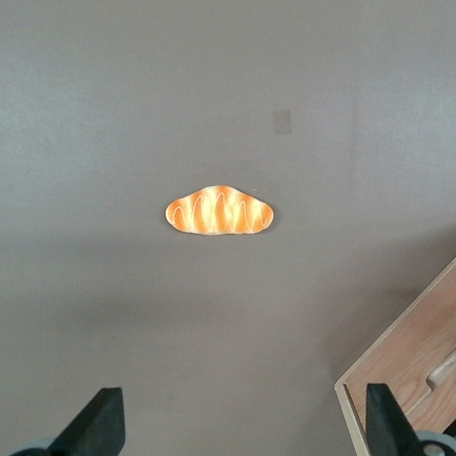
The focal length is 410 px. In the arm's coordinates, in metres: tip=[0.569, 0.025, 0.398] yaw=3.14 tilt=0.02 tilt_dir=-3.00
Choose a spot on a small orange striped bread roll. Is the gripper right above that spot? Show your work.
Small orange striped bread roll: pixel (214, 210)
Where the gripper would land: (254, 233)
Gap right in the picture ≈ -0.049 m
Gap up in the picture ≈ 0.033 m
Picture right, in the arm's axes = (cos(yaw), sin(yaw)) = (cos(3.14), sin(3.14)) = (-1.000, 0.002)
Picture up, in the arm's axes = (-sin(yaw), cos(yaw)) = (-0.002, -1.000)
Move = gap right × picture right + gap up × picture up = -0.049 × (-1.000, 0.002) + 0.033 × (-0.002, -1.000) = (0.049, -0.033) m
Goal = tip + move = (0.569, 0.025) + (0.049, -0.033) = (0.618, -0.008) m
Distance to move = √(0.049² + (-0.033)²) = 0.059 m
Lined up (within 0.02 m)? 0.059 ≥ 0.02, so no
